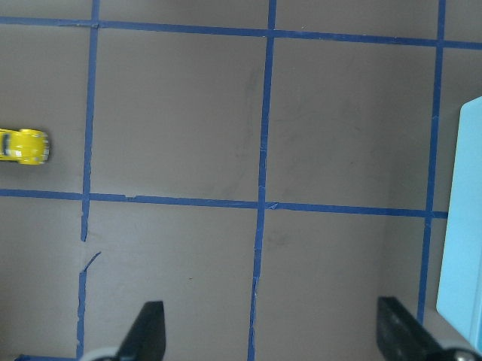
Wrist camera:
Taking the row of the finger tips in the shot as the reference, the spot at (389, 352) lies below it.
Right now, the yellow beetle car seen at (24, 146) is 17.2 inches from the gripper tips.
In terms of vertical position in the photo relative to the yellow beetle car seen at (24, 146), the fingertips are further down.
